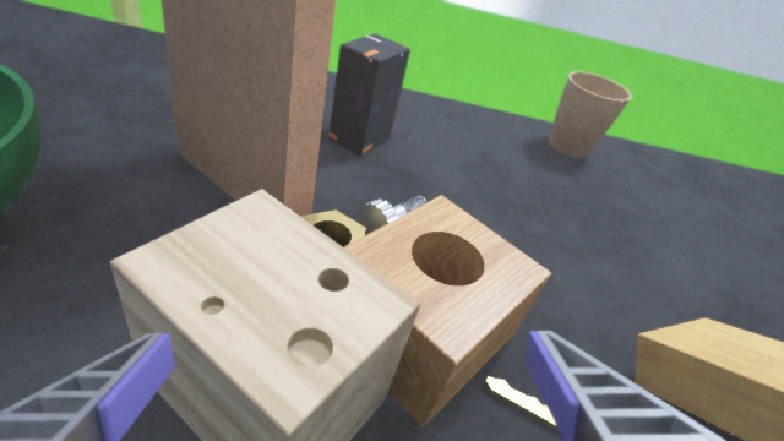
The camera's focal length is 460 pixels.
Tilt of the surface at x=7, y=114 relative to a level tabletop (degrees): 70
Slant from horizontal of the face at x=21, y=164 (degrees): 81
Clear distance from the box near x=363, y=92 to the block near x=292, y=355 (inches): 5.1
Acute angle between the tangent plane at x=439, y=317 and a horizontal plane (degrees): 0
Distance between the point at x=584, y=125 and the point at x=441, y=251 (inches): 8.0
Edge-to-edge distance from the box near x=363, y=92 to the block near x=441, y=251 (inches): 3.7
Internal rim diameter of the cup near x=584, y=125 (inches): 1.7
